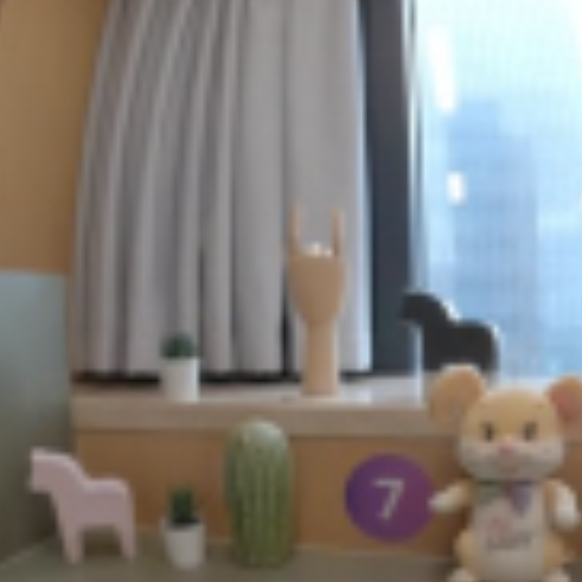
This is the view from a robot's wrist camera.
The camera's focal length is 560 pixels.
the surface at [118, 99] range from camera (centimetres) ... 117.5
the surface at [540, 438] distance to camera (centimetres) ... 53.6
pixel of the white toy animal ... [79, 502]
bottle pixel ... Not found
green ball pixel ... Can't see any green ball
